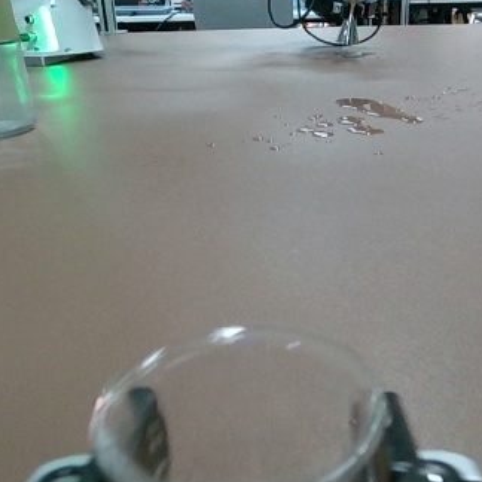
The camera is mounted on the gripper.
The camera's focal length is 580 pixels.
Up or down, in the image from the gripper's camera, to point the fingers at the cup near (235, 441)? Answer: down
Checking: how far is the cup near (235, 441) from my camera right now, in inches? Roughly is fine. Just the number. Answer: 7
